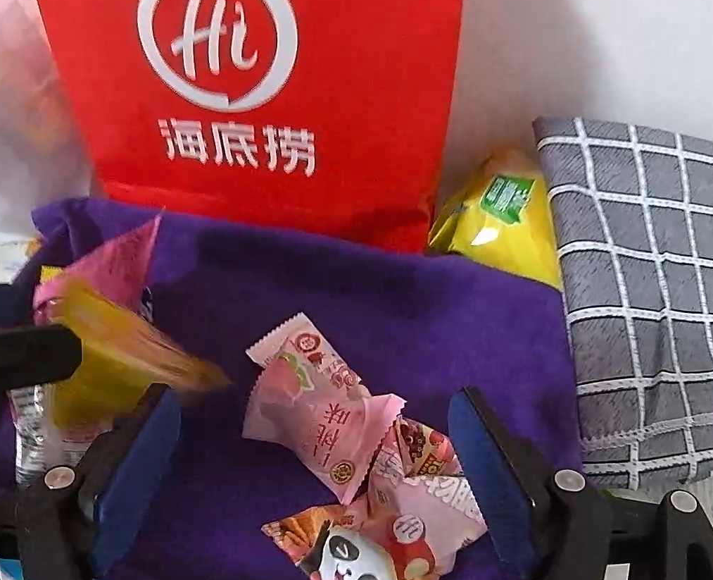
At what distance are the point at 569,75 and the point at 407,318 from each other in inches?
8.15

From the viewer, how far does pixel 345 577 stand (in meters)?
0.135

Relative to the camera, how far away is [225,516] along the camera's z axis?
0.176 metres

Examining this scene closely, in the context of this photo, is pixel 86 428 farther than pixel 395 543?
Yes

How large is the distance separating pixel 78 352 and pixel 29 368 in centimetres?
2.1

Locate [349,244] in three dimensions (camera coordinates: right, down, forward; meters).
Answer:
(-0.004, -0.026, 0.248)

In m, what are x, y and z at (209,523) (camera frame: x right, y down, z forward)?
(-0.066, 0.110, 0.173)

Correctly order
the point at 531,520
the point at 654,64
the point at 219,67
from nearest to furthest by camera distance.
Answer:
the point at 531,520, the point at 219,67, the point at 654,64

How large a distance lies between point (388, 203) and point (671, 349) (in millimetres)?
189

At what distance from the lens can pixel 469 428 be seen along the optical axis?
0.099 metres

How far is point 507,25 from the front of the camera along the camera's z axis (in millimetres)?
236

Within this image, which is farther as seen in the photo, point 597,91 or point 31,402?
point 597,91

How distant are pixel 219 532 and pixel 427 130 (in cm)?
21.3

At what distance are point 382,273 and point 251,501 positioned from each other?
0.141m

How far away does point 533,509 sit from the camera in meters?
0.067

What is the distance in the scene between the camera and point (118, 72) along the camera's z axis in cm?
18.9

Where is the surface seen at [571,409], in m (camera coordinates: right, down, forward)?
(0.107, 0.059, 0.189)

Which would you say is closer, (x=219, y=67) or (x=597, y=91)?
(x=219, y=67)

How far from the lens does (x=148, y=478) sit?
0.264 feet

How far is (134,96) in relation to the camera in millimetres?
201

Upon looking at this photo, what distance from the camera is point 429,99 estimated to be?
0.601 feet

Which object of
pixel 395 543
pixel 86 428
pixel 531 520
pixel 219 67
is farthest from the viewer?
pixel 219 67

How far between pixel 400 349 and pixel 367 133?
0.380 ft
